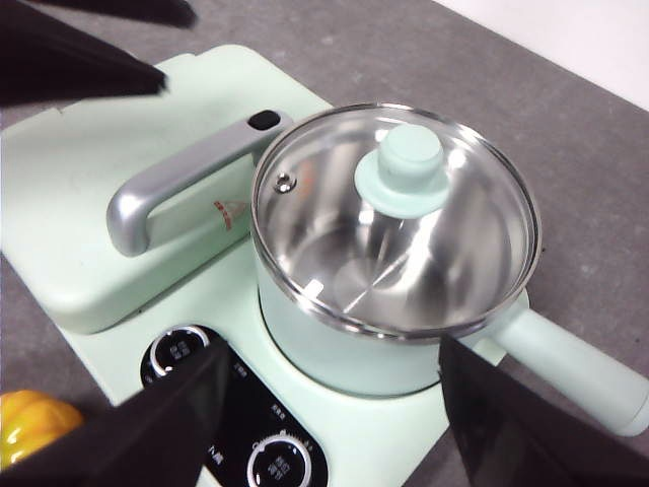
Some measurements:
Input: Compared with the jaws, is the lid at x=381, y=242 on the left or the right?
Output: Right
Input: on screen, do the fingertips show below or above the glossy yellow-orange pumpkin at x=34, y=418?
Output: Above
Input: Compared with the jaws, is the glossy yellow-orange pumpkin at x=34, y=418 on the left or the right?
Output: Left
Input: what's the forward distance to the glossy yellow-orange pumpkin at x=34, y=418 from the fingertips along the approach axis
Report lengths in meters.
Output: About 0.099 meters
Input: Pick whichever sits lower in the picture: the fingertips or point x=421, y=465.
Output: Point x=421, y=465
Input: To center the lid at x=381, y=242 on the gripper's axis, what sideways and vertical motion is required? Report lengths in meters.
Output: Right 0.030 meters, then down 0.030 meters
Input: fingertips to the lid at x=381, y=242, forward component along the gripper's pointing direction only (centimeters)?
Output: About 15.7 centimeters
